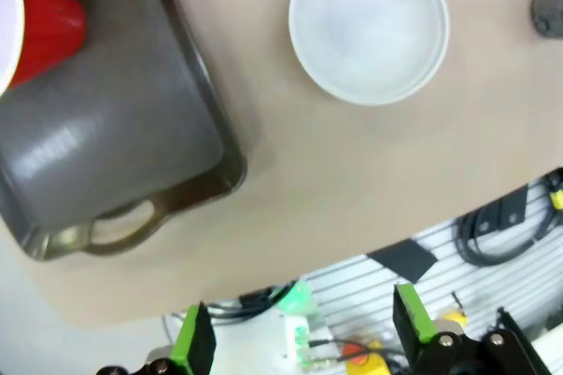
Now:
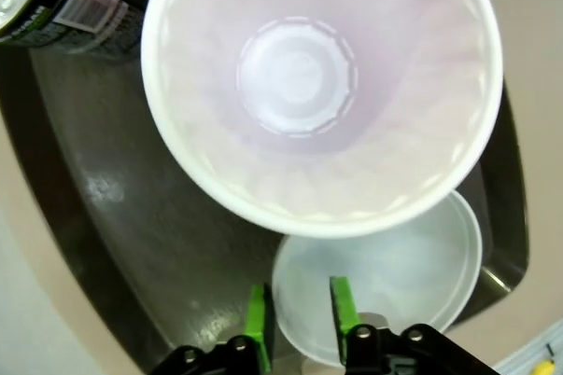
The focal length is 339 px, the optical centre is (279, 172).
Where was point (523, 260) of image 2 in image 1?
[243, 163]
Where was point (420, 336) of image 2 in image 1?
on the gripper
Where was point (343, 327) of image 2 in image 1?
on the gripper
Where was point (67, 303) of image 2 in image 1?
out of view
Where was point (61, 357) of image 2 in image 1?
out of view
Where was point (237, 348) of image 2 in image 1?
on the gripper
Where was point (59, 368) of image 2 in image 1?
out of view
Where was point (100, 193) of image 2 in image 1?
out of view
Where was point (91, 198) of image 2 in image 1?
out of view
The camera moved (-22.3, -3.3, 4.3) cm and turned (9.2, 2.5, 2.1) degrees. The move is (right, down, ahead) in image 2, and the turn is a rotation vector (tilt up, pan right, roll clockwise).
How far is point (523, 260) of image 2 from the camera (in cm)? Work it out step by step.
In image 1: (243, 163)
Lens distortion: too large to triangulate
Depth ≈ 20.5 cm
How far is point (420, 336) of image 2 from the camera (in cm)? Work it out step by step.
In image 1: it moves with the camera, so can't triangulate
Depth ≈ 8.7 cm
